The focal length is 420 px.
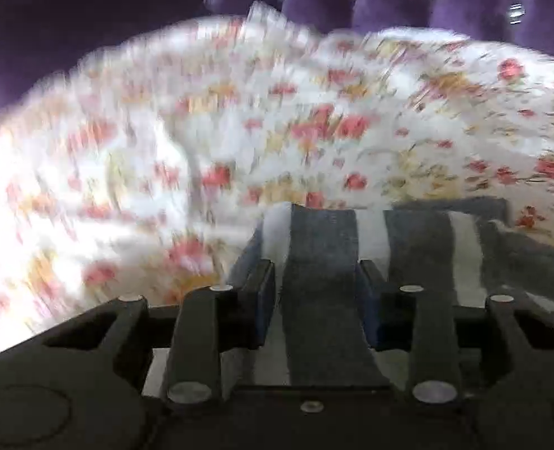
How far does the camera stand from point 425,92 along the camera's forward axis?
0.298 metres

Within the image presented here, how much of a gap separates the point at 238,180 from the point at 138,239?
2.89 inches

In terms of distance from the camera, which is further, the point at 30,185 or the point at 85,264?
the point at 30,185

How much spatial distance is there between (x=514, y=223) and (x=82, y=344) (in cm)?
20.8

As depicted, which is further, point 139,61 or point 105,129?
point 139,61

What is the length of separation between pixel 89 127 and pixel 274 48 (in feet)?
0.686

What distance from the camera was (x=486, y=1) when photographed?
0.330 metres

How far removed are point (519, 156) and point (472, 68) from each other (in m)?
0.123

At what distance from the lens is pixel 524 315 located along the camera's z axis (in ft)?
0.255

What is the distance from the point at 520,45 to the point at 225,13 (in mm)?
380

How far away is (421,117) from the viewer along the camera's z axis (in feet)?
0.922

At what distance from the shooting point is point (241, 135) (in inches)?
11.91

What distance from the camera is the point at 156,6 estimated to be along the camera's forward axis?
49.5cm

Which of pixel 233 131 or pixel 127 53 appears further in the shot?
pixel 127 53

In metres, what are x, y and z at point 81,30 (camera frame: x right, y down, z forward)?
(-0.266, -0.246, 0.466)

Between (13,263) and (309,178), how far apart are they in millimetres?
215

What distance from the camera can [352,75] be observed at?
343 mm

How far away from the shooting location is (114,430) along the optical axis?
50mm

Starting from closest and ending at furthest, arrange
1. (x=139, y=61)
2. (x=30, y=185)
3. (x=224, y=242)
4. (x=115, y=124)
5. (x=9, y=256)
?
(x=224, y=242) → (x=9, y=256) → (x=30, y=185) → (x=115, y=124) → (x=139, y=61)

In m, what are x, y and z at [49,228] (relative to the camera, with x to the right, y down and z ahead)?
(-0.163, 0.007, 0.267)

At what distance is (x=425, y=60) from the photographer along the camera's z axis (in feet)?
1.110

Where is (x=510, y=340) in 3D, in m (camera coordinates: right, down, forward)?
(0.042, 0.023, 0.067)

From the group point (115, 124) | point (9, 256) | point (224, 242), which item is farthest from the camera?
point (115, 124)
